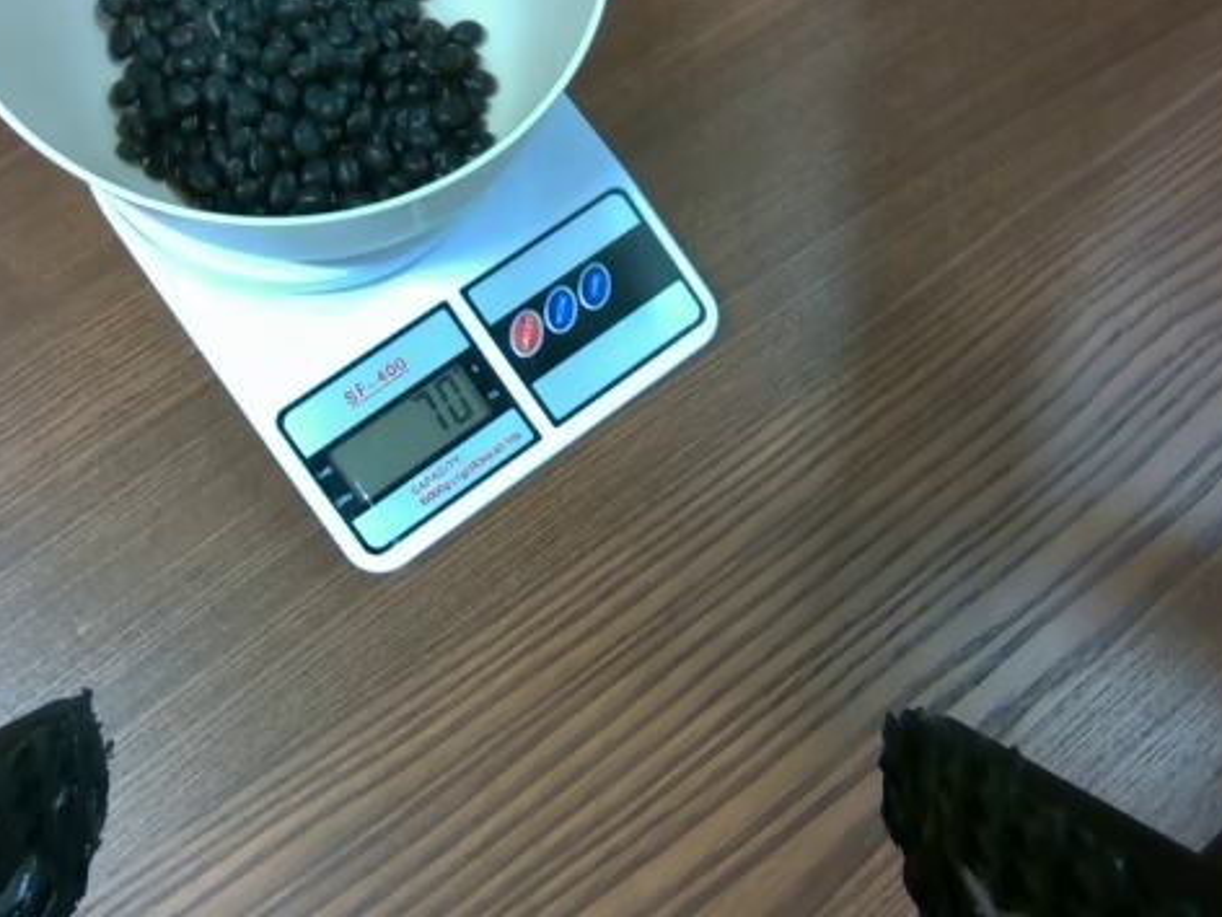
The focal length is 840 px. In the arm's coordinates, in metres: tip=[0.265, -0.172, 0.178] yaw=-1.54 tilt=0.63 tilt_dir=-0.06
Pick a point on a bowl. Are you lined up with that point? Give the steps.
Bowl: at (27, 34)
Going straight down, the gripper lands at: (473, 650)
Gap right in the picture ≈ -0.122 m
Gap up in the picture ≈ 0.163 m
Picture right, in the arm's axes = (cos(yaw), sin(yaw)) = (cos(-1.54), sin(-1.54)) = (0.031, -1.000)
Picture up, in the arm's axes = (-sin(yaw), cos(yaw)) = (1.000, 0.031)
Move = gap right · picture right + gap up · picture up = -0.122 · (0.031, -1.000) + 0.163 · (1.000, 0.031) = (0.159, 0.127) m
New position = tip + move = (0.265, -0.172) + (0.159, 0.127) = (0.424, -0.045) m
Distance to move = √(0.159² + 0.127²) = 0.203 m
Lined up (within 0.02 m)? 0.203 ≥ 0.02, so no
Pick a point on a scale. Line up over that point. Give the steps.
Scale: at (418, 382)
Going straight down, the gripper lands at: (473, 650)
Gap right in the picture ≈ -0.019 m
Gap up in the picture ≈ 0.087 m
Picture right, in the arm's axes = (cos(yaw), sin(yaw)) = (cos(-1.54), sin(-1.54)) = (0.031, -1.000)
Picture up, in the arm's axes = (-sin(yaw), cos(yaw)) = (1.000, 0.031)
Move = gap right · picture right + gap up · picture up = -0.019 · (0.031, -1.000) + 0.087 · (1.000, 0.031) = (0.086, 0.022) m
New position = tip + move = (0.265, -0.172) + (0.086, 0.022) = (0.351, -0.150) m
Distance to move = √(0.086² + 0.022²) = 0.089 m
Lined up before the move (within 0.02 m)? 0.089 ≥ 0.02, so no
